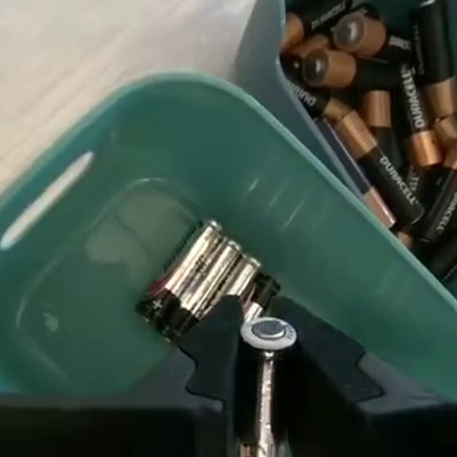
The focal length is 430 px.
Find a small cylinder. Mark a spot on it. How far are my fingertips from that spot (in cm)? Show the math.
Where the fingertips would meet: pixel (244, 317), depth: about 11.0 cm
Small cylinder: pixel (334, 68), depth: about 15.9 cm
Ahead = object depth - fingertip depth = 15.9 - 11.0 = 4.9 cm
Right of the fingertips: about 3.9 cm
Down from the fingertips: about -8.4 cm
Total distance = sqrt(ahead^2 + right^2 + down^2) = sqrt(4.9^2 + 3.9^2 + (-8.4)^2) = 10.5 cm
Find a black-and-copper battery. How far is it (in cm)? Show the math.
Location: (431, 33)
Opposite edges: (416, 60), (452, 56)
Span in pixels = sqrt((452 - 416)^2 + (60 - 56)^2) = 36 px
Actual span: about 1.4 cm
Distance from the camera = focal length * actual span / span in pixels = 430 * 1.4 / 36 = 16.7 cm
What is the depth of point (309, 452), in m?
0.07
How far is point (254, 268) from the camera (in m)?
0.15
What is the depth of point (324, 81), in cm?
16.0
